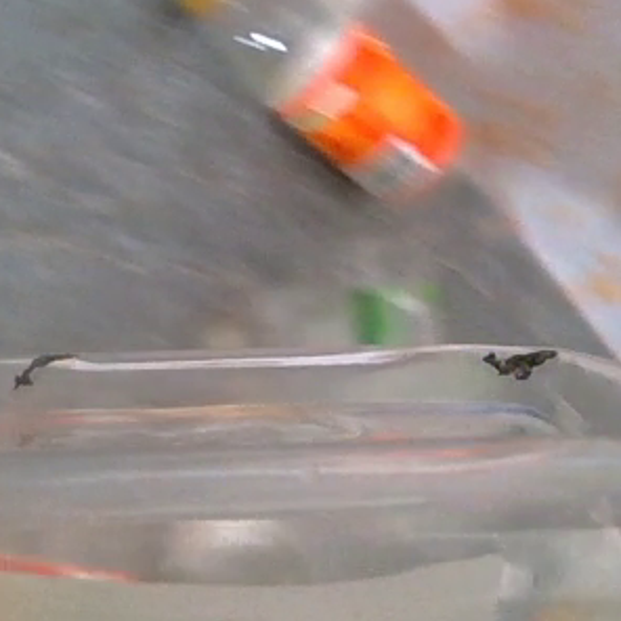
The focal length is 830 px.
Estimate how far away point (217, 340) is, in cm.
37.2
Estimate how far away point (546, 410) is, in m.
0.219
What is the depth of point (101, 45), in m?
0.360
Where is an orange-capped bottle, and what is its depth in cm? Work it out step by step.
Pixel: (288, 36)
Opposite edges: (277, 112), (360, 23)
Apparent span = sqrt((360 - 277)^2 + (112 - 23)^2) = 122 px
Physical span: about 5.6 cm
Depth = focal length * physical span / apparent span = 830 * 5.6 / 122 = 38.1 cm
